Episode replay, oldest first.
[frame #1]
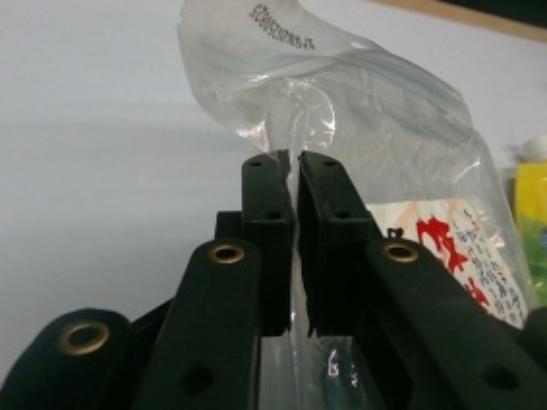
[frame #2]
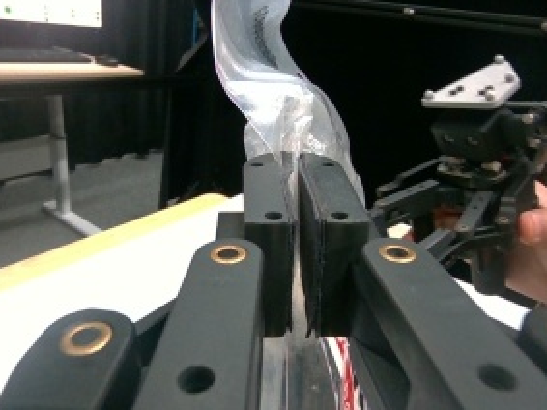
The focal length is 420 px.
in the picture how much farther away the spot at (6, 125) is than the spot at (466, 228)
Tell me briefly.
Roughly 175.2 cm farther from the camera.

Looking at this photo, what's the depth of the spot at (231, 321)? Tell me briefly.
Depth: 6.1 cm.

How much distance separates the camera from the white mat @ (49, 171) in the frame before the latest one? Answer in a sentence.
The camera is 18.0 cm from the white mat @ (49, 171) in the frame before the latest one.

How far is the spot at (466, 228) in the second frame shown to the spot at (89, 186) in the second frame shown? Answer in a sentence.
They're about 235.4 cm apart.

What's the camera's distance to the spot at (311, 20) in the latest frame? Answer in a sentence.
I'd say 109.5 cm.

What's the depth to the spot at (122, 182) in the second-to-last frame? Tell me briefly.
19.1 cm, roughly.

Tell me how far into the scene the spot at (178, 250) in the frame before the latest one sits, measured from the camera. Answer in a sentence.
Its depth is about 18.4 cm.

